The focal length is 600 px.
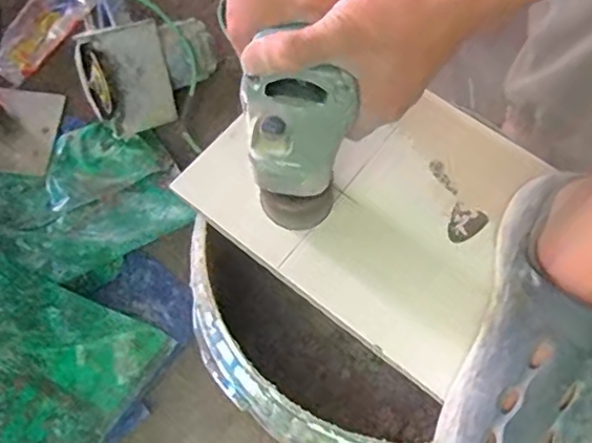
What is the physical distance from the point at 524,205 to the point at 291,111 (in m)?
0.21

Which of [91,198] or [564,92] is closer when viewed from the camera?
[564,92]

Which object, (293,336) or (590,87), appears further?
(590,87)

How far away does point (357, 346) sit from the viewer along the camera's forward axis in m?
0.51

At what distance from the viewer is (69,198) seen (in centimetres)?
82.9

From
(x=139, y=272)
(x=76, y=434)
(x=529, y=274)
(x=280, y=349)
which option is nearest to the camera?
(x=529, y=274)

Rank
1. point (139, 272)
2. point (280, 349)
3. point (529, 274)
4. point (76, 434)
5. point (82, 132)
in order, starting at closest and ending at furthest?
point (529, 274), point (280, 349), point (76, 434), point (139, 272), point (82, 132)

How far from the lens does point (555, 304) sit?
365 mm

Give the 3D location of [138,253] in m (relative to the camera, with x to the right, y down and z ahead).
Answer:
(-0.211, 0.041, 0.799)

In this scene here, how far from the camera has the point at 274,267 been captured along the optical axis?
1.483ft

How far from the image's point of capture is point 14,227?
2.570 feet

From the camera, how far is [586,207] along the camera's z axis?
382 millimetres

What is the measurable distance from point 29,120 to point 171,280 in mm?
342

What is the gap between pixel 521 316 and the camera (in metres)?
0.38

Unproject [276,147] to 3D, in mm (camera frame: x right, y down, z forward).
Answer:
(-12, -45, 357)

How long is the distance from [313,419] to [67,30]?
82.4 cm

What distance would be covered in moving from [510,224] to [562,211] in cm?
4.4

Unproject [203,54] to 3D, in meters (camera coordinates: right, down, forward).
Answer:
(-0.143, -0.259, 0.896)

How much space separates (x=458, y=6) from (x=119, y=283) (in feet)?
2.00

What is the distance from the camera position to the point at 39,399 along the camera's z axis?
0.73 metres

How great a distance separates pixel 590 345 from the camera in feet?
1.17

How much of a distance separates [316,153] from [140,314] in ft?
1.65

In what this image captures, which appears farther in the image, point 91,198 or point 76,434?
point 91,198
